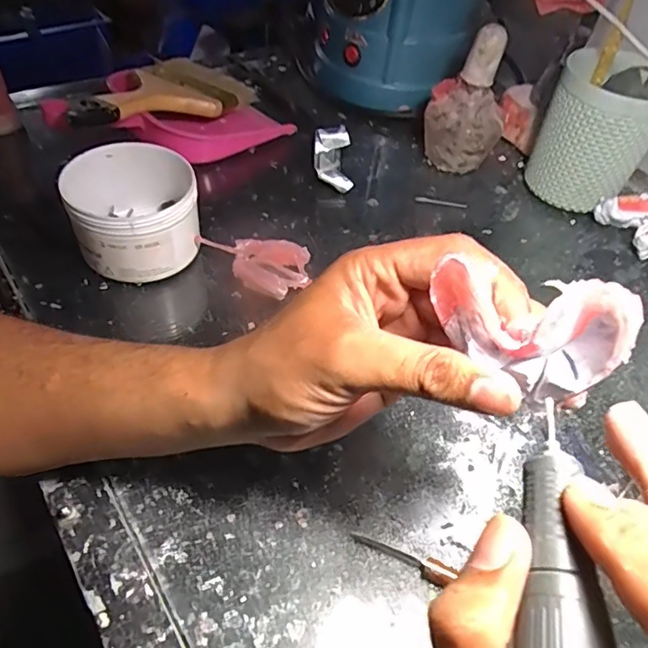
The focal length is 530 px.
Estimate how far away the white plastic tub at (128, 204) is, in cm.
40.5
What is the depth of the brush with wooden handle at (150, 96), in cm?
50.1
